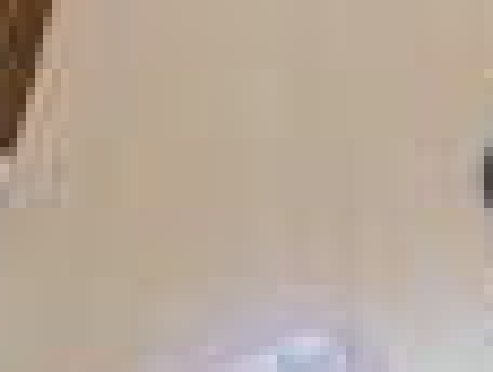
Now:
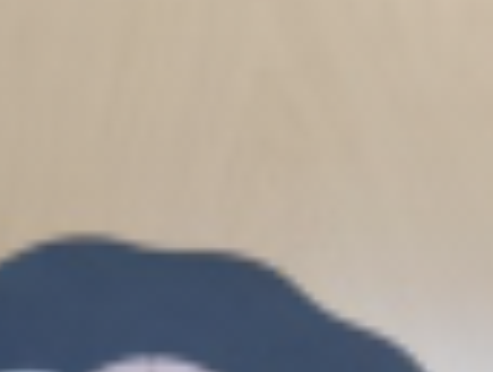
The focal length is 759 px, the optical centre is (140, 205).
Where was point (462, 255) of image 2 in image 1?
out of view
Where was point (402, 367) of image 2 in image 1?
out of view
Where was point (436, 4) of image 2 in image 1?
out of view
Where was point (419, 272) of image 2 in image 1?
out of view
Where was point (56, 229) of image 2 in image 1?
out of view
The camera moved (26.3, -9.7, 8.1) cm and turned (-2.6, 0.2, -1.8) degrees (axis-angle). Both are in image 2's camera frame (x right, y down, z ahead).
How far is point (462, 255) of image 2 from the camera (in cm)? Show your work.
Same point in image 1: out of view, so can't triangulate
Depth by eye ≈ 26.5 cm
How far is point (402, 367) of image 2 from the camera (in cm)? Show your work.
Same point in image 1: out of view, so can't triangulate
Depth by eye ≈ 22.9 cm
